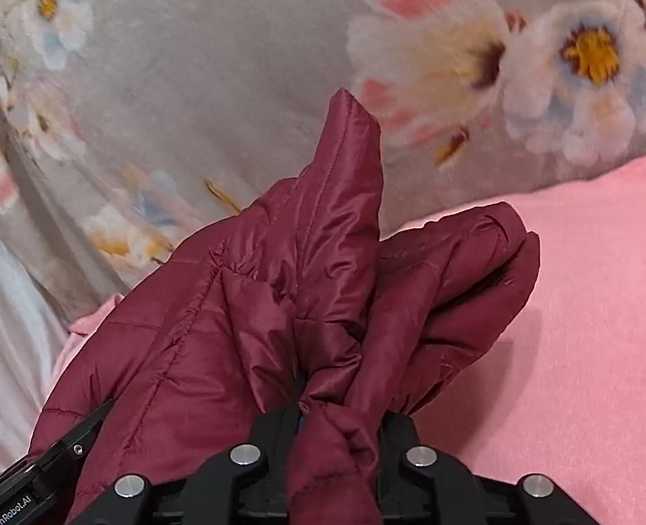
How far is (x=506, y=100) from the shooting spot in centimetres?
32.8

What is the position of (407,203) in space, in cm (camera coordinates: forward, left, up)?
(44.2, -10.0, 7.0)

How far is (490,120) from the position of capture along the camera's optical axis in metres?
0.347

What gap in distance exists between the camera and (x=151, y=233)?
1.880 ft

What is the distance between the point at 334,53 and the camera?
32.4 cm

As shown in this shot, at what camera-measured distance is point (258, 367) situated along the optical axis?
4.32 inches

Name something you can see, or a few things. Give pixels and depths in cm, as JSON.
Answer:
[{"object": "jacket", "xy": [273, 326], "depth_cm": 11.5}]

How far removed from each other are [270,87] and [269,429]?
0.352m

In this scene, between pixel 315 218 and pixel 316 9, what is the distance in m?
0.275

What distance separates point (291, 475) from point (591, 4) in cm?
42.8

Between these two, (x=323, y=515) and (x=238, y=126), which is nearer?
(x=323, y=515)

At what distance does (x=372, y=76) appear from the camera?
1.097 ft

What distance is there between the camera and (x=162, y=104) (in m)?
0.400

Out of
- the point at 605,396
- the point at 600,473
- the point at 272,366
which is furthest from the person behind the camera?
the point at 605,396

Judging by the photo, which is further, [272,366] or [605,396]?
[605,396]

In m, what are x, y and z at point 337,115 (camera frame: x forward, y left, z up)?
(0.141, -0.006, 0.057)

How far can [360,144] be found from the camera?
132 millimetres

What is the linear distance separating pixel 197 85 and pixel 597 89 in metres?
0.430
